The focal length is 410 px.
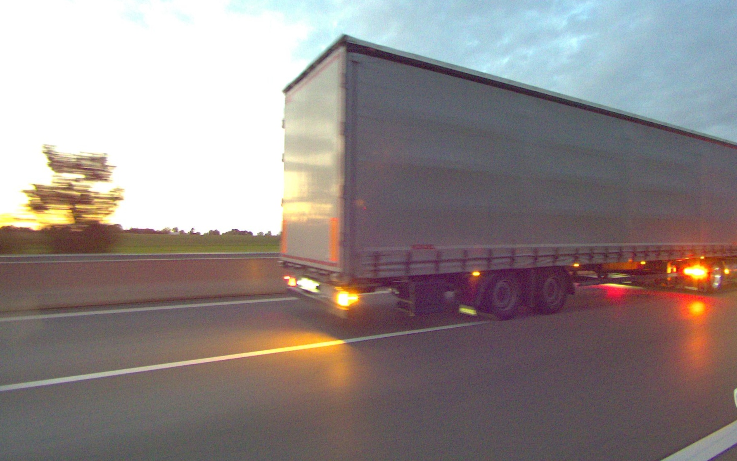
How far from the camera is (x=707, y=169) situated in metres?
10.7

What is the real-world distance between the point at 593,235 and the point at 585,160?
1456mm

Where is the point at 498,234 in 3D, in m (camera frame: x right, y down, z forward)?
(2.20, 0.06, 6.87)

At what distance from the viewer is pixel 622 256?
8.72 m

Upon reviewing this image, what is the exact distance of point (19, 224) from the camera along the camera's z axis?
24849mm

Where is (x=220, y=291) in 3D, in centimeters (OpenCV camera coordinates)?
(-172, 68, 469)

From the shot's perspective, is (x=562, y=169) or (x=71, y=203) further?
(x=71, y=203)

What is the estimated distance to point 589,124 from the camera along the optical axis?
8.05 meters

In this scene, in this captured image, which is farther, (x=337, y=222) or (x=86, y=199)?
(x=86, y=199)

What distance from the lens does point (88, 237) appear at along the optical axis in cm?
2568

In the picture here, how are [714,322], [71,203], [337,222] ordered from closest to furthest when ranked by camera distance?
1. [337,222]
2. [714,322]
3. [71,203]

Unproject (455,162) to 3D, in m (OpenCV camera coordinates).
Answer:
(1.34, -1.00, 6.28)

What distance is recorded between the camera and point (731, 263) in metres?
11.9

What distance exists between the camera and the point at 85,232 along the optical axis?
25.5m

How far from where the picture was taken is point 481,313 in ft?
21.9

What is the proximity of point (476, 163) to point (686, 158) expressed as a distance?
7.06 meters

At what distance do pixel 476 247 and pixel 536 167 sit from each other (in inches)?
80.2

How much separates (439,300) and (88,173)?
27.6 metres

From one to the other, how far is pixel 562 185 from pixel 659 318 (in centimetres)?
287

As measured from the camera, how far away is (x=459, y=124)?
633cm

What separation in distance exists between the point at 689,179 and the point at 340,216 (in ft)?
31.8

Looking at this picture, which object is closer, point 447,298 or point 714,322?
point 447,298

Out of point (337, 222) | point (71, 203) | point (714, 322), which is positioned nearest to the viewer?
point (337, 222)
